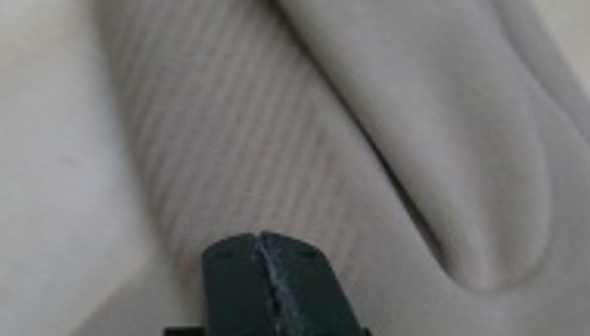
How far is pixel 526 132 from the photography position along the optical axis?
12.3 cm

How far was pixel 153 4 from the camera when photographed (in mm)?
130

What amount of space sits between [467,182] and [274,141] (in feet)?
0.107

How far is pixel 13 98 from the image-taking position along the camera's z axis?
125mm

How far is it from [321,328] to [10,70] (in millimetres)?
84

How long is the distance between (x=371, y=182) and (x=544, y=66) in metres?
0.055

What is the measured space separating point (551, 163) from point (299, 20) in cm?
5.1

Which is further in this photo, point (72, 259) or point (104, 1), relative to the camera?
point (104, 1)

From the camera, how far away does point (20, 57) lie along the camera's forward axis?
0.129 metres

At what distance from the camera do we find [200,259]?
10.2 cm

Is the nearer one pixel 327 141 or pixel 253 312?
pixel 253 312

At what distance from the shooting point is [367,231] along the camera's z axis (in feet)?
0.362

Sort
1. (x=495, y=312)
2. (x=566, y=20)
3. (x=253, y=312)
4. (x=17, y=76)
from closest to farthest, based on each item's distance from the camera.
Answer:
(x=253, y=312) → (x=495, y=312) → (x=17, y=76) → (x=566, y=20)

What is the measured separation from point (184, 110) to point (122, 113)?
0.068ft

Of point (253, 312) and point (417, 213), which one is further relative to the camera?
point (417, 213)

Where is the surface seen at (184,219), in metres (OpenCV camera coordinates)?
(-0.018, 0.008, 0.107)

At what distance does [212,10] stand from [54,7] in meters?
0.034

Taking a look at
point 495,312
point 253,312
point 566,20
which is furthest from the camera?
point 566,20

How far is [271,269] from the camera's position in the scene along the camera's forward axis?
3.64 inches

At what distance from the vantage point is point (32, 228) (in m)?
0.116

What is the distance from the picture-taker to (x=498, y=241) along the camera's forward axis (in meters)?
0.114

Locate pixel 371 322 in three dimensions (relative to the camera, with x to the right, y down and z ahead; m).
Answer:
(0.011, 0.023, 0.101)

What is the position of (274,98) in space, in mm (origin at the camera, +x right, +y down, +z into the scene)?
(-4, -12, 121)
